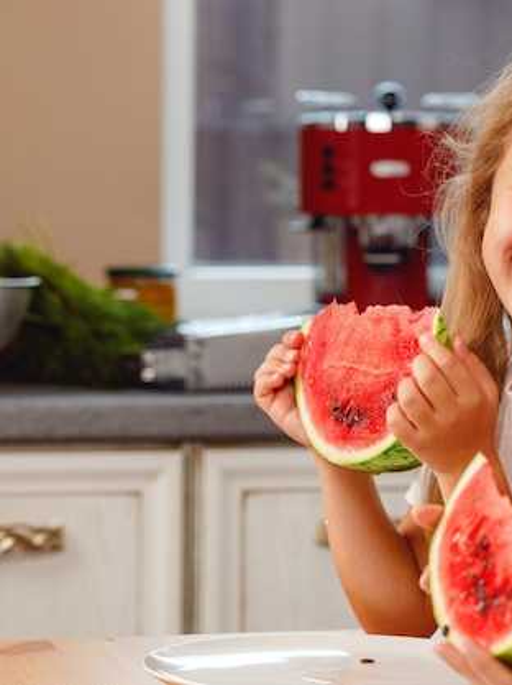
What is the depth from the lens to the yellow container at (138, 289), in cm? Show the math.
Opposite edges: (109, 287), (174, 287)
True span parallel to the image plane ≈ 6.9 cm
Span in the image = 174 - 109 = 65 px
Focal length ≈ 2500 px
Distance = focal length × true span / span in the image = 2500 × 6.9 / 65 = 265.4 cm
